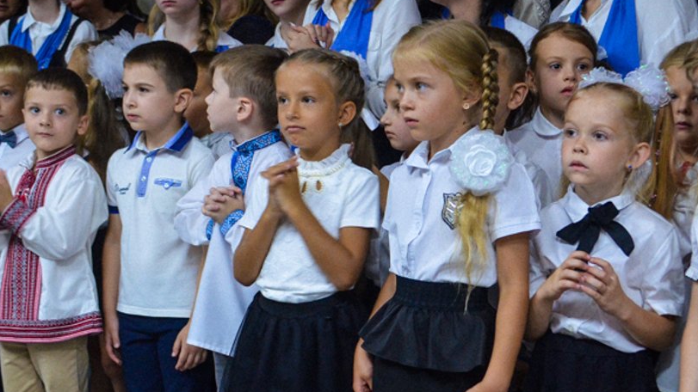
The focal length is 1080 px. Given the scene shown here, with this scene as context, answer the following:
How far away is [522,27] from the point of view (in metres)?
3.18

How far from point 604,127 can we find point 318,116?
68 cm

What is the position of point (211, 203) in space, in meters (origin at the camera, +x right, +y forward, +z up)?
(-0.36, 2.82, -0.02)

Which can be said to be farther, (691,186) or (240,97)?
(240,97)

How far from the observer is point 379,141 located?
320 cm

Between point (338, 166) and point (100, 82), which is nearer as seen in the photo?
point (338, 166)

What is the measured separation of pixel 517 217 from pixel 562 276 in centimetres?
17

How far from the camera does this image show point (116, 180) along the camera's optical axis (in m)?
3.23

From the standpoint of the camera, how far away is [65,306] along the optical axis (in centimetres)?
319

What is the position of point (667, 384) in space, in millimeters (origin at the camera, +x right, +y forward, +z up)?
(707, 2377, -420)

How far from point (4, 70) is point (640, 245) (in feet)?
7.38

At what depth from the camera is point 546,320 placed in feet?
7.61

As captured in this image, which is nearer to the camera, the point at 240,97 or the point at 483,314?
the point at 483,314

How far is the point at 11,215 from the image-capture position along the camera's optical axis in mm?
3134

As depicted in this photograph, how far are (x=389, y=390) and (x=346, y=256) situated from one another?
341 mm

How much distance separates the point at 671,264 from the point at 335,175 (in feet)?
2.64

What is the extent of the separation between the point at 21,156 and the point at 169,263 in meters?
0.77

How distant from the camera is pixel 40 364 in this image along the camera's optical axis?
10.5 feet

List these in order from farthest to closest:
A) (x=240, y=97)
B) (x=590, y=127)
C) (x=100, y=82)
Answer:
(x=100, y=82) → (x=240, y=97) → (x=590, y=127)

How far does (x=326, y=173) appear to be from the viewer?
2593 millimetres

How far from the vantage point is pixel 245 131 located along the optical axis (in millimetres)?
2924

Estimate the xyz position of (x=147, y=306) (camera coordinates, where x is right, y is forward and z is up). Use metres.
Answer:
(-0.58, 3.12, -0.32)

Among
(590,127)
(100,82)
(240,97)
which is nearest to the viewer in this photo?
(590,127)
